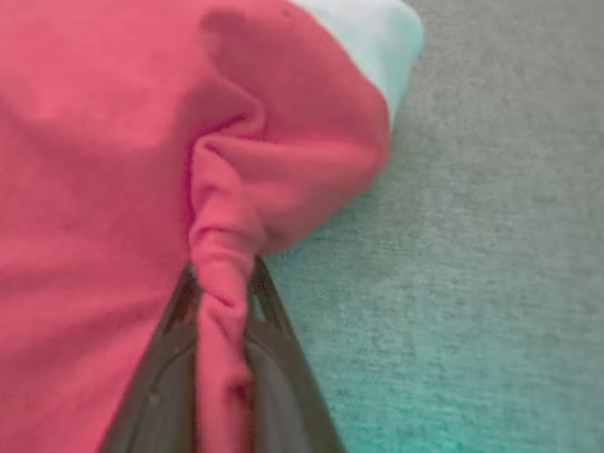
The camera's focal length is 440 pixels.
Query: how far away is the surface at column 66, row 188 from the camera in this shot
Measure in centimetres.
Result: 8.5 centimetres.
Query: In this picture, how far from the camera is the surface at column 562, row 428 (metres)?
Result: It's 0.096 metres away.
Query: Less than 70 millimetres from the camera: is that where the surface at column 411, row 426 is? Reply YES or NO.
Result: NO.
